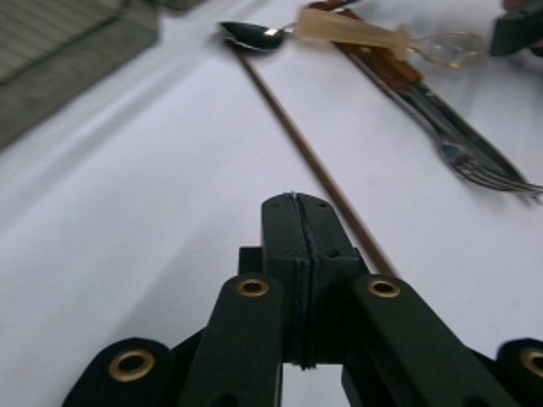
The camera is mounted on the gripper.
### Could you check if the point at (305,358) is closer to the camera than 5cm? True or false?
False

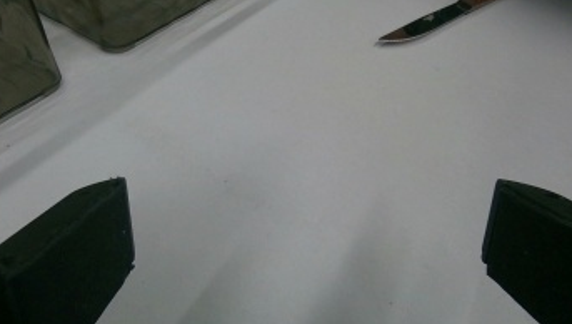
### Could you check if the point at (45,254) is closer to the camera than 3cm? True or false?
False

